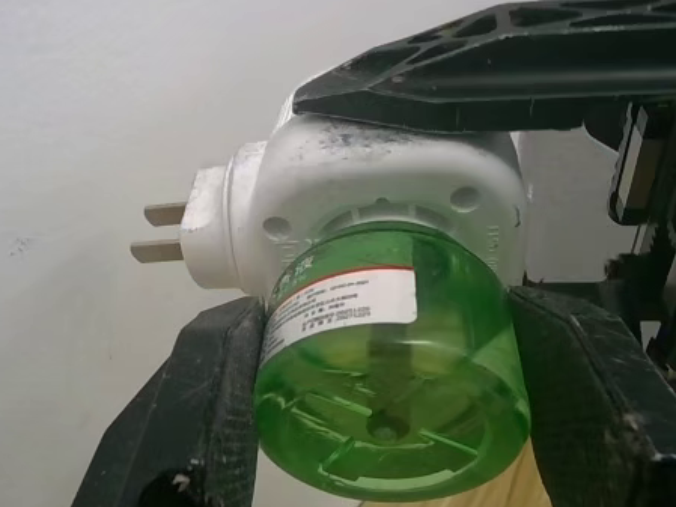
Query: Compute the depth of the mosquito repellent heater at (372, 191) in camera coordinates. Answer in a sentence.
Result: The range from the camera to the mosquito repellent heater at (372, 191) is 10.0 cm.
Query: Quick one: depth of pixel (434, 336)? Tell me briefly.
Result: Pixel (434, 336) has a depth from the camera of 8.1 cm.
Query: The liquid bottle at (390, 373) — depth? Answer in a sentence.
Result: The liquid bottle at (390, 373) has a depth from the camera of 8.4 cm.
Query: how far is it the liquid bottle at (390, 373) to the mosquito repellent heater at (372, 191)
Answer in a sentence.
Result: The real-world distance between the liquid bottle at (390, 373) and the mosquito repellent heater at (372, 191) is approximately 3.2 cm.
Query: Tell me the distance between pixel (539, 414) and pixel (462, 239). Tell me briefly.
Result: Straight-line distance, pixel (539, 414) to pixel (462, 239): 3.3 cm.
